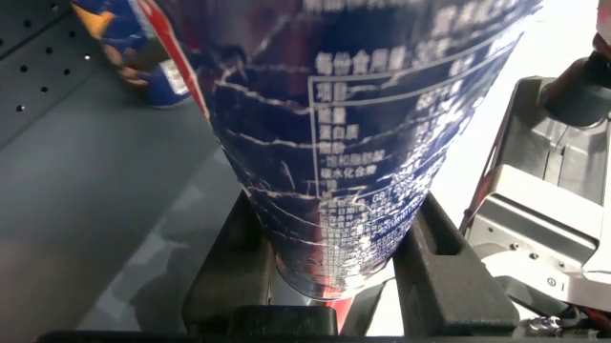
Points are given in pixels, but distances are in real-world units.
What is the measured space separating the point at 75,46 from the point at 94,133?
0.225 ft

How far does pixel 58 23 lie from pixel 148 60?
2.95 inches

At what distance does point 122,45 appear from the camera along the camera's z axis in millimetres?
200

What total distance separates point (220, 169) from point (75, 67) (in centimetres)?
14.0

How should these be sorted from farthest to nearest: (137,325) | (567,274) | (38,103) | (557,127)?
(557,127)
(567,274)
(38,103)
(137,325)

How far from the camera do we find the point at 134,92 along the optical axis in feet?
0.866

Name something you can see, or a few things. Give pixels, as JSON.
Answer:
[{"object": "can", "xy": [353, 143]}]

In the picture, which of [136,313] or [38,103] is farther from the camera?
[38,103]

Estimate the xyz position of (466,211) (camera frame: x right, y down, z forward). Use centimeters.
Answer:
(22.1, 4.8, 42.5)

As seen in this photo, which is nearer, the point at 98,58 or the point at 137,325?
the point at 137,325

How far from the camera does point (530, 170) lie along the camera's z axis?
1.316 ft

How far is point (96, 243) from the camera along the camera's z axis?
0.208 metres

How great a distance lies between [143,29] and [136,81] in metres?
0.048

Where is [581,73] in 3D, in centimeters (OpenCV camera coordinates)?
(35.8, -13.2, 39.9)

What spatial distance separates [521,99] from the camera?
0.460 m

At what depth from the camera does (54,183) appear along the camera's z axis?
0.719 feet

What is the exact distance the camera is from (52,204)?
0.700 ft

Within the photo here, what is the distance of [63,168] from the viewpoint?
225 mm
